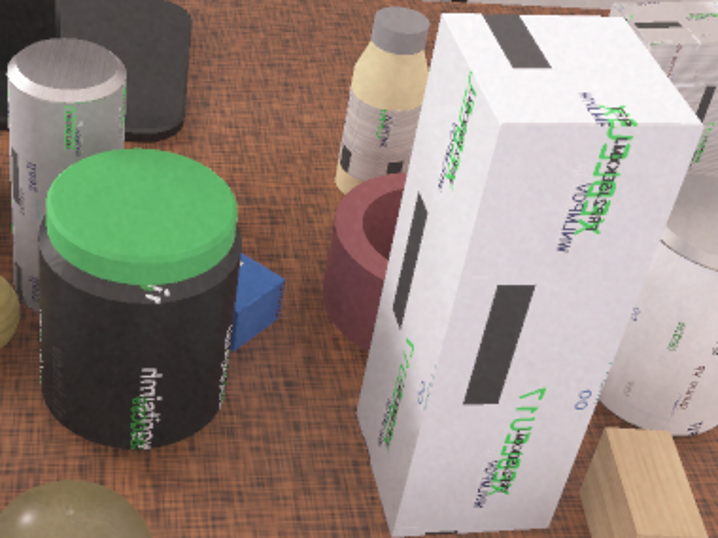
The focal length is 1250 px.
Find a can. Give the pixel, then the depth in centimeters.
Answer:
[703, 306], 56.7 centimeters

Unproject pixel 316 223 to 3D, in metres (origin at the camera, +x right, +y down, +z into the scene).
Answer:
(-0.024, -0.026, 0.715)

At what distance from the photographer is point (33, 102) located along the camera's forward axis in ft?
1.77

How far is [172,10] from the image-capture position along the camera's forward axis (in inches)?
34.05

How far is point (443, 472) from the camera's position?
52.3 centimetres

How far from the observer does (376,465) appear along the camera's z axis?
0.57 metres

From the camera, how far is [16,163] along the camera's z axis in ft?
1.87

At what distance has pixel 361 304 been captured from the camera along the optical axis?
62.5 centimetres

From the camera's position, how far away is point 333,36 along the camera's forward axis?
0.89m

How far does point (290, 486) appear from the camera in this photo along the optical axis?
56.0 cm

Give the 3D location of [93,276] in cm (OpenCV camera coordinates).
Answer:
(-10.8, 0.3, 50.1)
